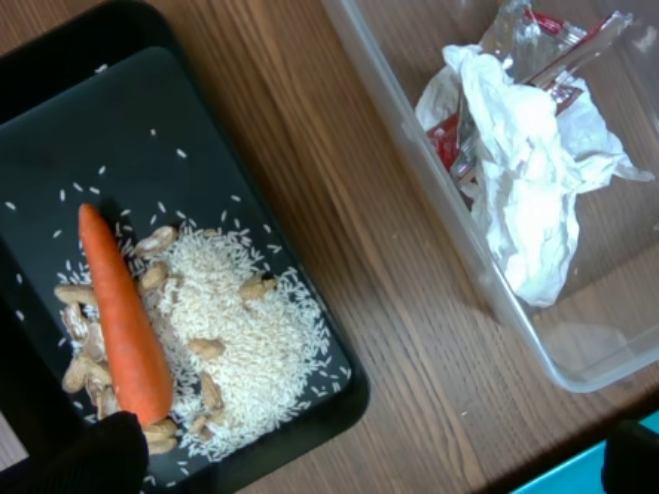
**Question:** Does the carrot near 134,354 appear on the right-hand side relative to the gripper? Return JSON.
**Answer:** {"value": false}

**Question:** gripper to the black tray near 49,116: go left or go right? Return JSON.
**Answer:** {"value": "left"}

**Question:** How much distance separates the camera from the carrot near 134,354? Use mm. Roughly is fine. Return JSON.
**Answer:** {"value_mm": 281}

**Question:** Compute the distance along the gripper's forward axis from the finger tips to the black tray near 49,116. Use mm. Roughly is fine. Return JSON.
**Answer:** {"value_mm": 232}

